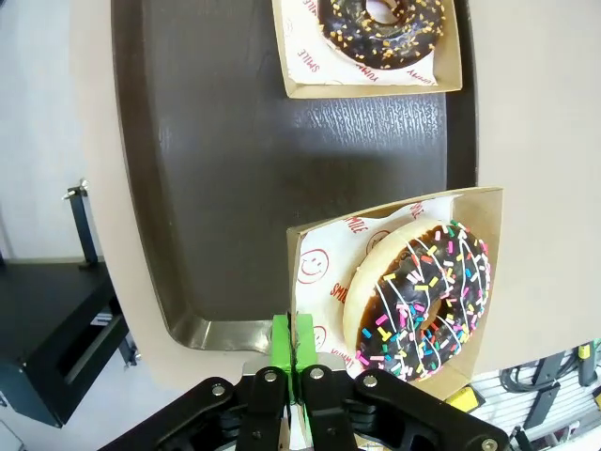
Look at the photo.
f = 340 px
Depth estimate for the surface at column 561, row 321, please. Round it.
Close to 33 centimetres.

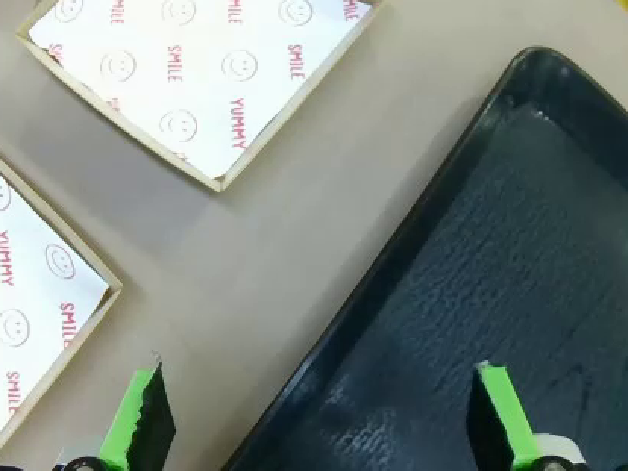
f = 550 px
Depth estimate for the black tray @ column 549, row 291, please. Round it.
Close to 27 centimetres.

